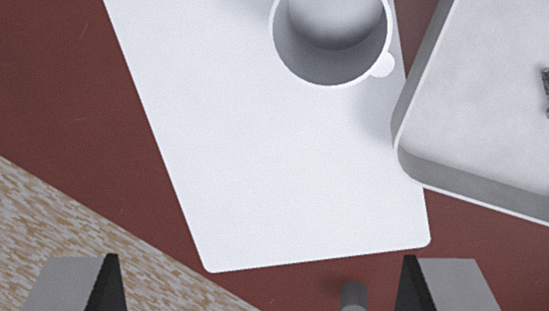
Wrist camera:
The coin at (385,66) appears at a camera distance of 48.5 centimetres.
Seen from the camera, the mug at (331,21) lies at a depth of 47.3 centimetres.
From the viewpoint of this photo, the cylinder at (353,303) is 55.5 centimetres away.
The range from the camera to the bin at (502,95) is 48.1 centimetres.
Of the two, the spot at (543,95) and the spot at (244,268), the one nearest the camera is the spot at (543,95).
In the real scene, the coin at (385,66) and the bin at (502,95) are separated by 10.3 centimetres, point to point.
